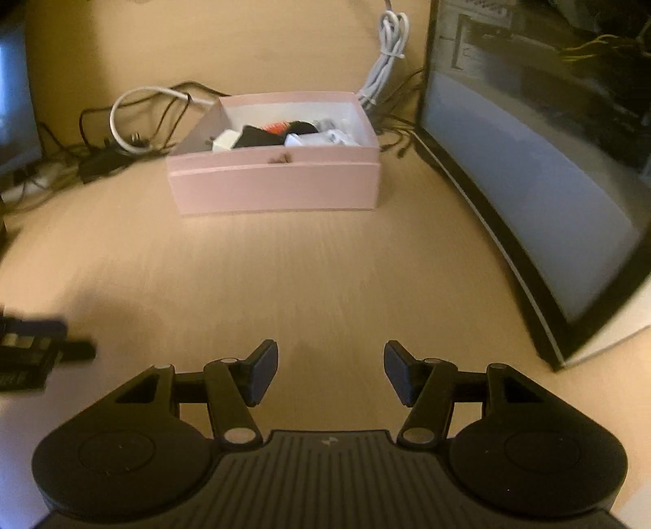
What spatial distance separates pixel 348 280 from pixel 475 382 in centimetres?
16.4

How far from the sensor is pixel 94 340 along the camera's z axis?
19.1 centimetres

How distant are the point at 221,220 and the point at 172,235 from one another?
0.052m

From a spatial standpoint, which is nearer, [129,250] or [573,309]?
[573,309]

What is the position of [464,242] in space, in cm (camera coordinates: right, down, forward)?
(13.0, -3.2, 27.7)

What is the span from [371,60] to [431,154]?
0.181m

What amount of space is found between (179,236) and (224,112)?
22.6cm

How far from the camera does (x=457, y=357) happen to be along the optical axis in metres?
0.198

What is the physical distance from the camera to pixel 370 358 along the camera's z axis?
0.198 metres

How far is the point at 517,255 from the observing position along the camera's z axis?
0.223 m

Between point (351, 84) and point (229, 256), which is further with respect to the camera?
point (351, 84)

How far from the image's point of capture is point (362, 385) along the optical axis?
0.185 m

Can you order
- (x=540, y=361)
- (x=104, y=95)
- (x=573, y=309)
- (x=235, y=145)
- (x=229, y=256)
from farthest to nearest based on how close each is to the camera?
1. (x=104, y=95)
2. (x=235, y=145)
3. (x=229, y=256)
4. (x=540, y=361)
5. (x=573, y=309)

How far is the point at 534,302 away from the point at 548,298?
0.57 inches

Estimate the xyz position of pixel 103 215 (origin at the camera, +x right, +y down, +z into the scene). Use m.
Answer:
(-0.281, -0.074, 0.297)

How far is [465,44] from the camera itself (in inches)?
9.14

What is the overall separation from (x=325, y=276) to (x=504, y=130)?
0.206m

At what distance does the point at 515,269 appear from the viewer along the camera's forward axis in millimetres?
225

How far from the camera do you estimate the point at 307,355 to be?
0.198 m

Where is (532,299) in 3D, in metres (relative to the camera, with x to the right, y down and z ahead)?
(0.160, 0.018, 0.203)

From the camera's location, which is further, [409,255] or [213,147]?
[213,147]

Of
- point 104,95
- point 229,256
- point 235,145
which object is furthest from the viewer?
point 104,95

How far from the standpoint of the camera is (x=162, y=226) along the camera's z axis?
282mm
